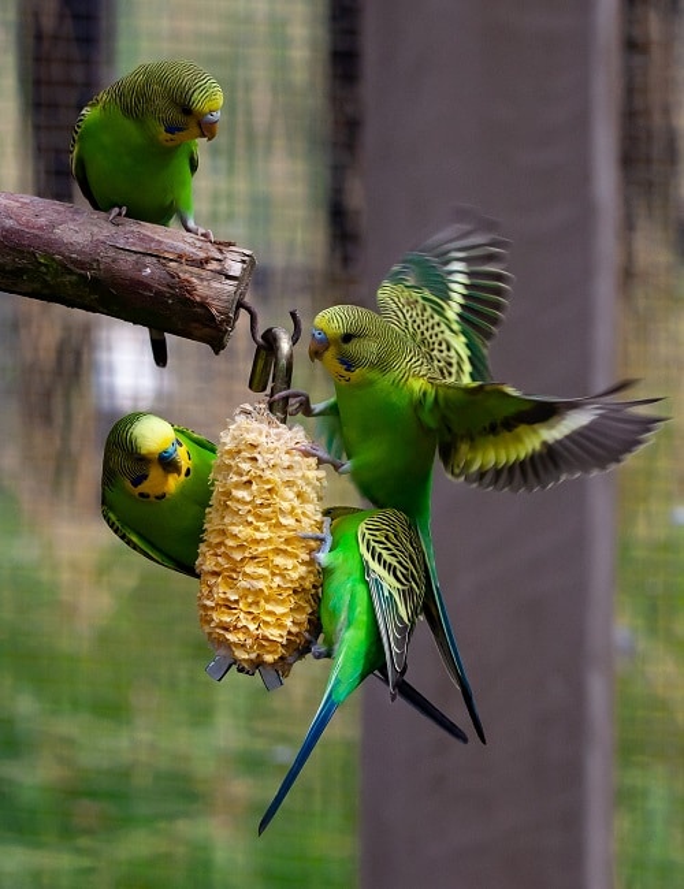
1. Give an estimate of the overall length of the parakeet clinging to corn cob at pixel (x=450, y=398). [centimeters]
Probably 19.8 cm.
